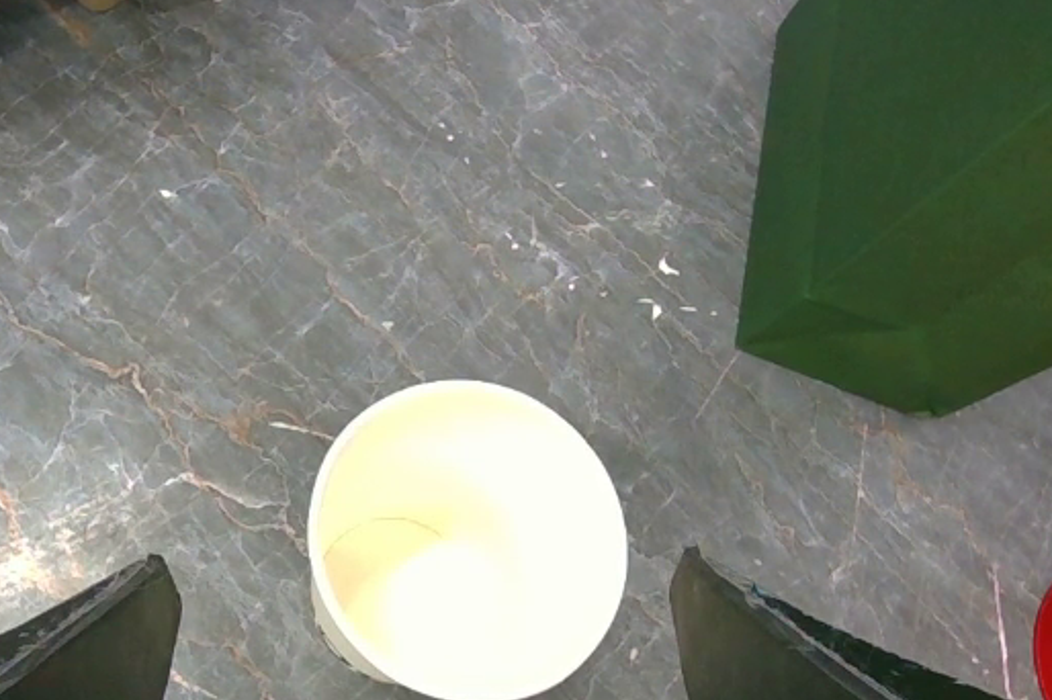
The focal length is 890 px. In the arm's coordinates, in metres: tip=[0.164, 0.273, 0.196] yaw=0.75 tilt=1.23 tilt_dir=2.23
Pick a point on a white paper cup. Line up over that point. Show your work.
White paper cup: pixel (469, 537)
Where the gripper would land: (344, 647)
Gap right in the picture ≈ 0.058 m
Gap up in the picture ≈ 0.054 m
Picture right, in the arm's axes = (cos(yaw), sin(yaw)) = (cos(0.75), sin(0.75)) = (0.732, 0.682)
Picture up, in the arm's axes = (-sin(yaw), cos(yaw)) = (-0.682, 0.732)
Move = gap right · picture right + gap up · picture up = 0.058 · (0.732, 0.682) + 0.054 · (-0.682, 0.732) = (0.006, 0.079) m
New position = tip + move = (0.164, 0.273) + (0.006, 0.079) = (0.170, 0.352) m
Distance to move = √(0.006² + 0.079²) = 0.079 m
Lined up to begin with (within 0.02 m)? 0.079 ≥ 0.02, so no
